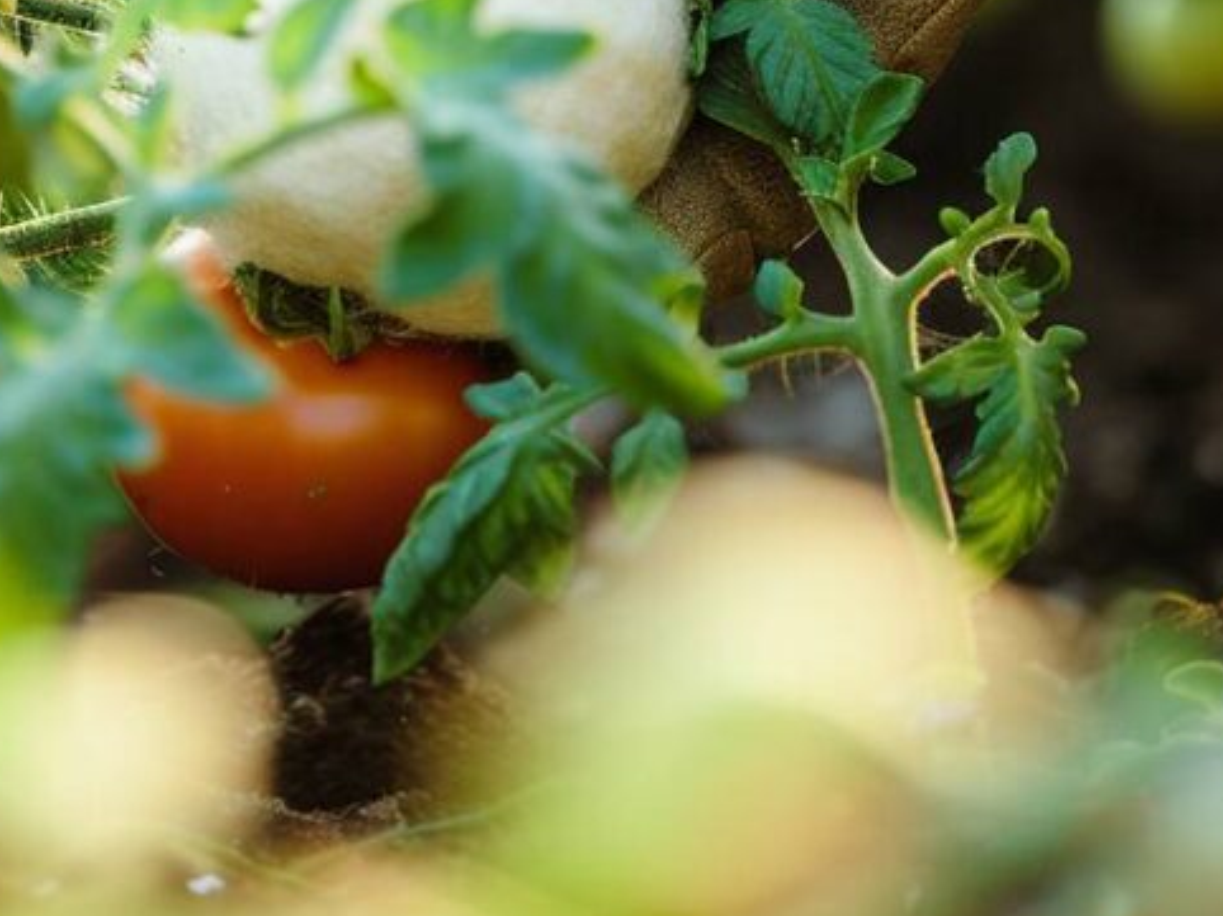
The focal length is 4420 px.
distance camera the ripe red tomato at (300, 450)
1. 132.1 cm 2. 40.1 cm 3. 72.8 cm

3

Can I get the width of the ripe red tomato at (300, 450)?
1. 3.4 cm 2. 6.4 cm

2

